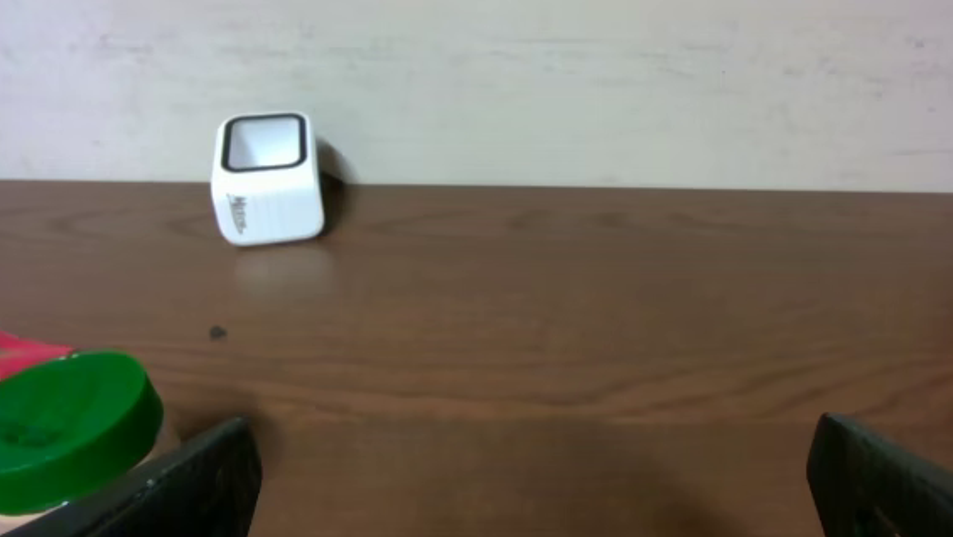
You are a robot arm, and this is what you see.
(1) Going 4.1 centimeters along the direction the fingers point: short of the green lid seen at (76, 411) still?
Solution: yes
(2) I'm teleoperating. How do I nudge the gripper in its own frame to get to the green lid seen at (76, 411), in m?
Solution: 0.174 meters to the left, then 0.066 meters down, then 0.094 meters forward
